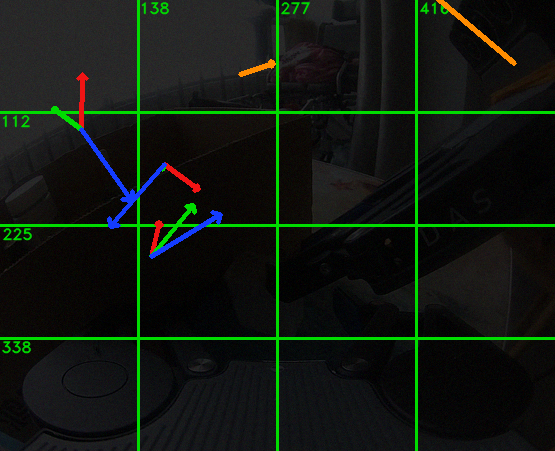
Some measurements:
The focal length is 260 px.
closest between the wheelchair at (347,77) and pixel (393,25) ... pixel (393,25)
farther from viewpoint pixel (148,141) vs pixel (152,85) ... pixel (152,85)
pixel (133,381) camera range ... 4.8 centimeters
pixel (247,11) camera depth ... 144.5 centimeters
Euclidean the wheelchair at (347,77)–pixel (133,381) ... 134.4 centimeters
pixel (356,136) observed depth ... 113.0 centimeters
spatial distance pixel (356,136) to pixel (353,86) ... 27.3 centimeters
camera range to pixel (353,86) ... 111.7 centimeters
